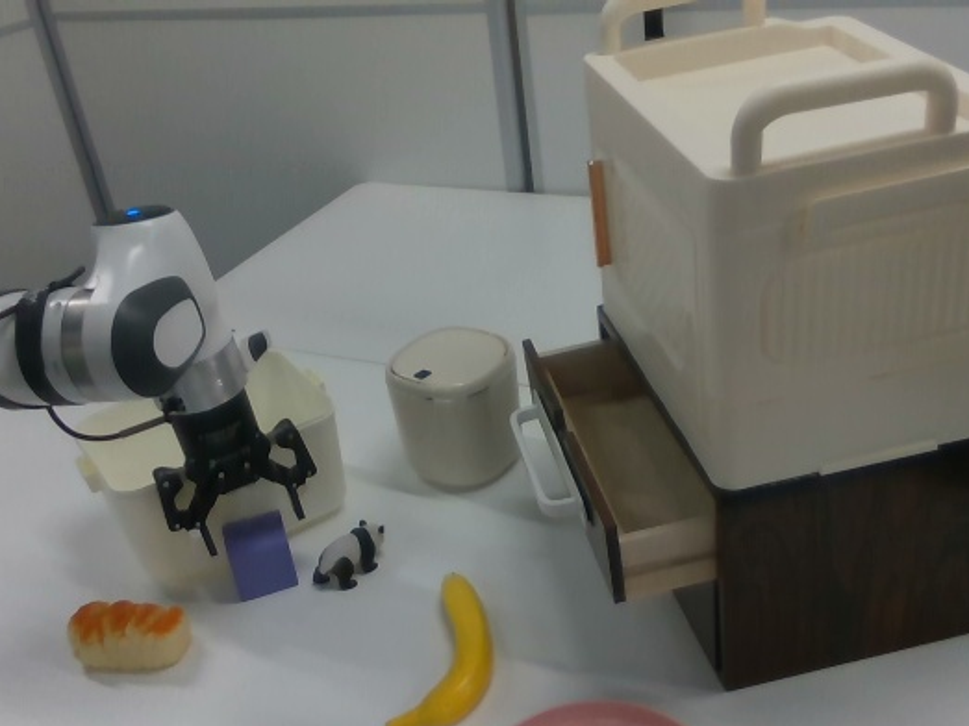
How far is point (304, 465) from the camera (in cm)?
111.5
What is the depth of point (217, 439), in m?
1.037
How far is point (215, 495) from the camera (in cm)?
108.3
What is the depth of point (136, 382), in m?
0.893
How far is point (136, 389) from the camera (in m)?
0.898
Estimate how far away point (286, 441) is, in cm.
109.6
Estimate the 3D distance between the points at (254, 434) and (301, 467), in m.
0.068
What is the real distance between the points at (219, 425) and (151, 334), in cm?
16.1
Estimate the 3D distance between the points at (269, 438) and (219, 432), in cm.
7.0
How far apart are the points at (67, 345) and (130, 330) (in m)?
0.052
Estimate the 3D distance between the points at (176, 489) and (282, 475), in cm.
10.2
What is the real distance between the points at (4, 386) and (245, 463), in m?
0.240
